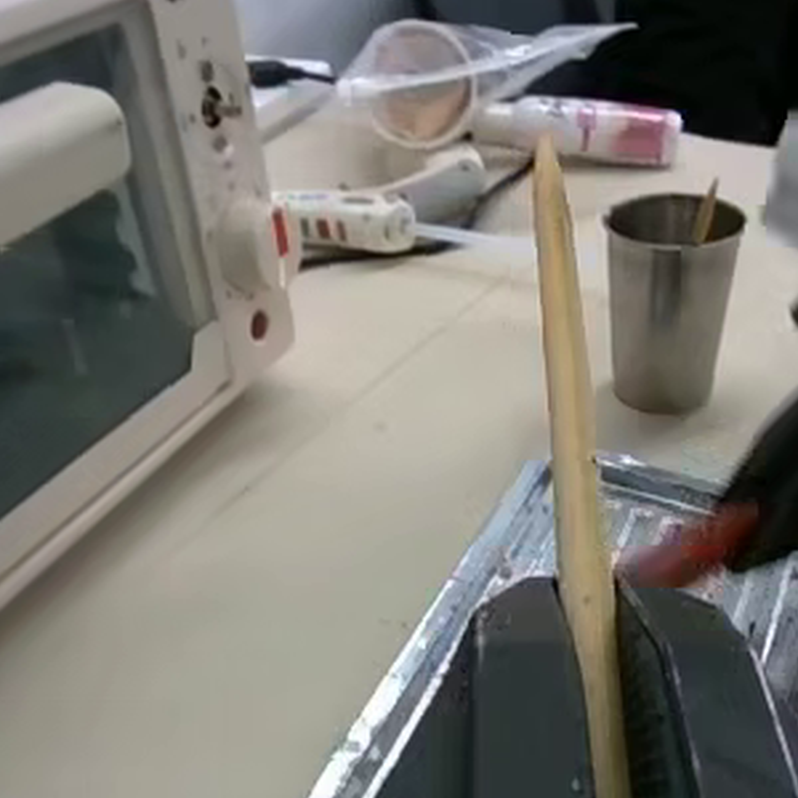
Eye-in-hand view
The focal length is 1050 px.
(1) To put the cup at the image centre by turning the camera, should the camera turn left or right?
Solution: right
(2) Suppose the cup moved straight down the image without any sideways drift. Would it end up in the left half of the frame?
Solution: no
